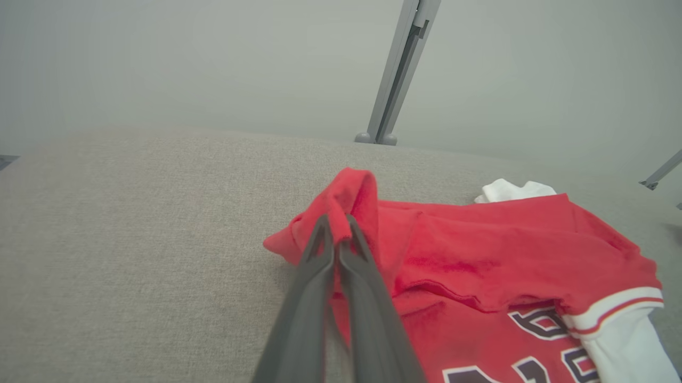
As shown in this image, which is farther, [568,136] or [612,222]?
[568,136]

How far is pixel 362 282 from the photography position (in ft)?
0.236

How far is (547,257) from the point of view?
8.63 inches

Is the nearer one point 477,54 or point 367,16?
point 367,16

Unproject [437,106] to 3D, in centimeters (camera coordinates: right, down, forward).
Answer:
(24.0, -24.5, 64.9)

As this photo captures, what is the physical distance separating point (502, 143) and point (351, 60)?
0.504 m

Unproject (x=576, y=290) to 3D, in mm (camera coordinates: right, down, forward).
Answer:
(190, 70, 203)

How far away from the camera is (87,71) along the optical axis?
50.1cm

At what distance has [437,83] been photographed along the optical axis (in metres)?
0.607

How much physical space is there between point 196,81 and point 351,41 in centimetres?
33.5

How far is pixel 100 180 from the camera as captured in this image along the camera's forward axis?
23.9cm

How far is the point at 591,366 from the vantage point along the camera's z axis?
0.176m

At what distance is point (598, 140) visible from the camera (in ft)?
2.532

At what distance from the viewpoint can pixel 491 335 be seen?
182 mm

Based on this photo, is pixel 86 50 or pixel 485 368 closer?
pixel 485 368

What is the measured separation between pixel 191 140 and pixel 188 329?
243mm

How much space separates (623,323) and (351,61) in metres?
0.571

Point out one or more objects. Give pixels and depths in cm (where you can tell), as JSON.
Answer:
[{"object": "metal post", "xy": [397, 74], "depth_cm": 59.0}, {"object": "fabric", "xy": [352, 197]}]
